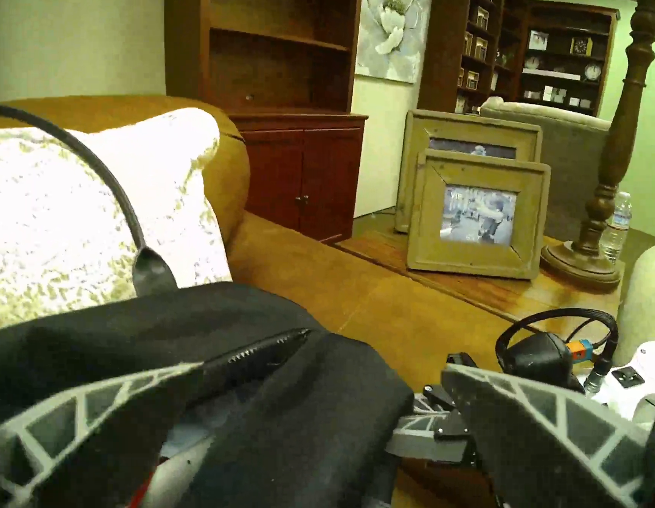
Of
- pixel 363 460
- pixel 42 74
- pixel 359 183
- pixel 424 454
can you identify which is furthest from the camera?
pixel 359 183

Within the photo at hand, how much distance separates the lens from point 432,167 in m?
0.764

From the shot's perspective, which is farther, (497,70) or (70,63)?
(497,70)

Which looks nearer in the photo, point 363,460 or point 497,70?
point 363,460

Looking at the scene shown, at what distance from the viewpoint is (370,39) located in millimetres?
2382

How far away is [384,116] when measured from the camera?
9.243 feet

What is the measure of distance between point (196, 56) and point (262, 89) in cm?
55.9

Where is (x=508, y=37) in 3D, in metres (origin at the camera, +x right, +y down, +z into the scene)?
(1.899, -2.279, 3.613)

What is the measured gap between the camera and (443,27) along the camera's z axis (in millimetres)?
2770

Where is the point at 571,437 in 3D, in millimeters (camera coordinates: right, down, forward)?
(51, 38, 69)

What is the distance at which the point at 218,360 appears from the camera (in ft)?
0.810

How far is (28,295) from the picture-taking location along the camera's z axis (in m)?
0.271

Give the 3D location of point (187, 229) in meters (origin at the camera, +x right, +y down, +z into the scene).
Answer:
(-0.148, -0.026, 0.384)

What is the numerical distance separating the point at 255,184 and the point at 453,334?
127.9 centimetres

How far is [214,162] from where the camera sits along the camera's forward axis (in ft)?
2.236

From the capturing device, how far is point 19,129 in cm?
33.2

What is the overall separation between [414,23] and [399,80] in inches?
17.20

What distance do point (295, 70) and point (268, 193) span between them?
78.6 cm

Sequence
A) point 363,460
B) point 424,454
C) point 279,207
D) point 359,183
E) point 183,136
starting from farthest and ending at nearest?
1. point 359,183
2. point 279,207
3. point 183,136
4. point 424,454
5. point 363,460

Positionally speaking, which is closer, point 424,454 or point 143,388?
point 143,388

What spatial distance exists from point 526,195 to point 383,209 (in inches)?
97.97

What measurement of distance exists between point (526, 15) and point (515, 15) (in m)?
0.169

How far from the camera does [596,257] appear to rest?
831 mm
